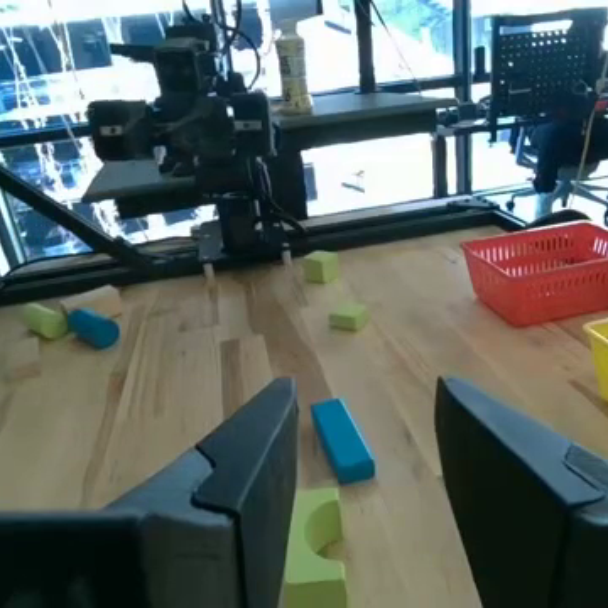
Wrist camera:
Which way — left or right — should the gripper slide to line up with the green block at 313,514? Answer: left
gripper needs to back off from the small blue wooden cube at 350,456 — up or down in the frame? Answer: up
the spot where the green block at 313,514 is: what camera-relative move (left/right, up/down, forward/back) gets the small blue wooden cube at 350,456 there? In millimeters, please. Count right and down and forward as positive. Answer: (-23, 15, -56)
